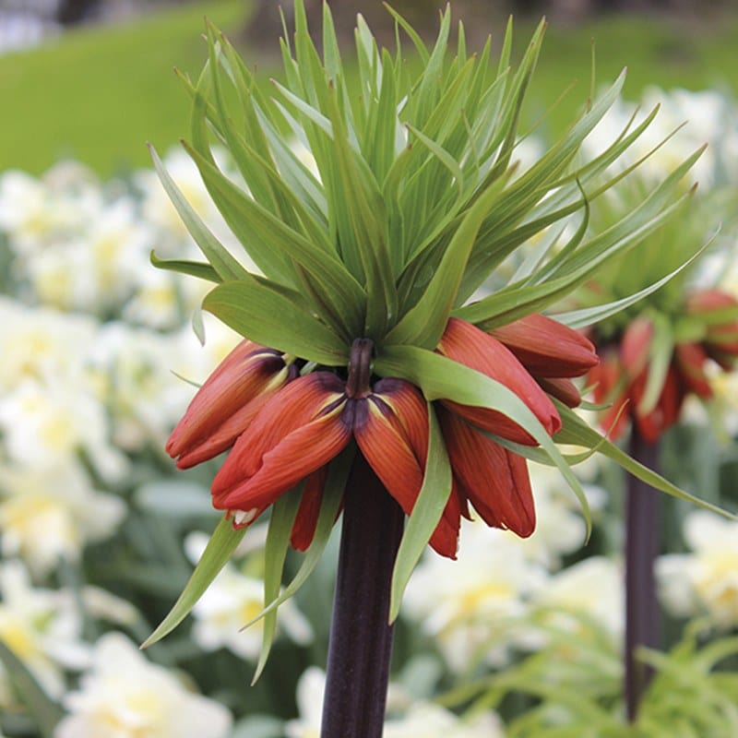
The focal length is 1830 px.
measured distance the white daffodil @ 472,596 to the narrow green leaf @ 365,226: 52.3 cm.
max dimension of the orange bud @ 402,451: 5.7 cm.
farther from lens, the dark purple stem @ 641,571 or the narrow green leaf @ 365,226: The dark purple stem.
breadth of the white daffodil @ 472,596: 7.7 cm.
the orange bud @ 402,451 distance to camera: 55.3 cm.
required jaw opening for the narrow green leaf @ 365,226: 1.2 cm.
